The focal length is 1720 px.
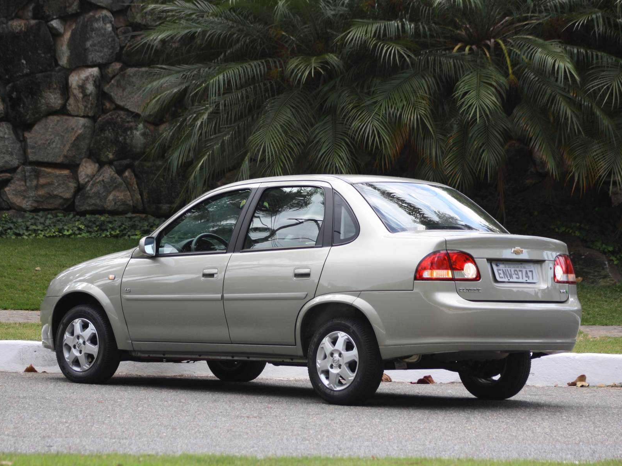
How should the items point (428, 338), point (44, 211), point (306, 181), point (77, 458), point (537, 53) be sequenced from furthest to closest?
point (44, 211), point (537, 53), point (306, 181), point (428, 338), point (77, 458)

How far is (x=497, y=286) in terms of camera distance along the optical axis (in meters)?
10.6

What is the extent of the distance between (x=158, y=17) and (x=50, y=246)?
5.37 meters

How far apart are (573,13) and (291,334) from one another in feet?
58.6

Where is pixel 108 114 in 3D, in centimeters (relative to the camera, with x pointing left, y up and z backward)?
(457, 267, -3888)

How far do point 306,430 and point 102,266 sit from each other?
4946 mm

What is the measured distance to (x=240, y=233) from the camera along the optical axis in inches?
496

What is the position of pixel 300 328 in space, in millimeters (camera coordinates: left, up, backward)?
(72, -641, -11579)

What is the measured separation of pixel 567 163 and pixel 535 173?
309 inches

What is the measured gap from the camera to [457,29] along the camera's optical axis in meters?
29.5

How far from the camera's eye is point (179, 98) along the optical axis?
33.0m

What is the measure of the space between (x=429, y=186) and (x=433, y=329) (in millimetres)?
2632

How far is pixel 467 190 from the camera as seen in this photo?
28.5 meters

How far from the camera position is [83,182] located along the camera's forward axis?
128 ft

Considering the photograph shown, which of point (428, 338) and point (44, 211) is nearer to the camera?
point (428, 338)

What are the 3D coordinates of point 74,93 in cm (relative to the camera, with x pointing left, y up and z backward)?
(533, 314, -3882)

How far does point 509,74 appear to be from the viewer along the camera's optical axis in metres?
27.0

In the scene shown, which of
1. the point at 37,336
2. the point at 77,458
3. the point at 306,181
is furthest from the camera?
the point at 37,336

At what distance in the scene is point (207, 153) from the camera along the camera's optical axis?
29.5m

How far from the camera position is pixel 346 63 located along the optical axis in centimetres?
2956

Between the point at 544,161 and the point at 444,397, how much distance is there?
19.8 m

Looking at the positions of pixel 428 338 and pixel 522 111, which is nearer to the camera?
pixel 428 338

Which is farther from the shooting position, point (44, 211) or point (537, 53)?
point (44, 211)
